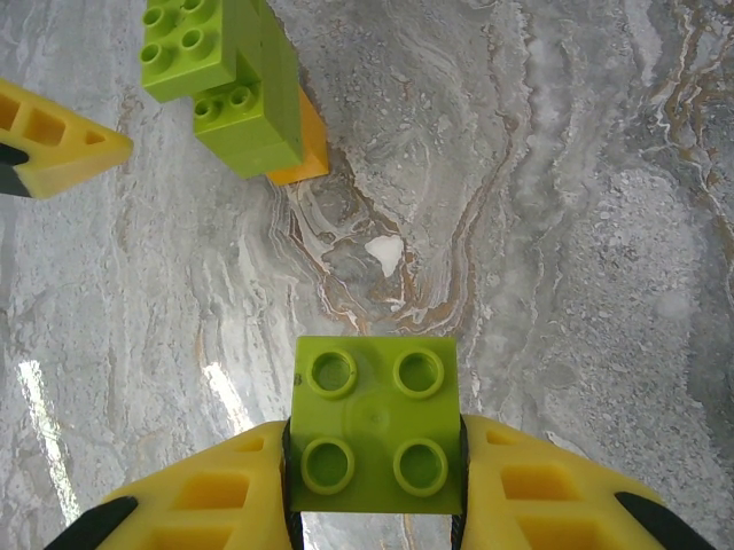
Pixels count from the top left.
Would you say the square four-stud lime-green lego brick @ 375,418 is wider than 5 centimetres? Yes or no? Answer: no
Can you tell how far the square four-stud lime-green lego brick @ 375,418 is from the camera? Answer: 8.2 centimetres
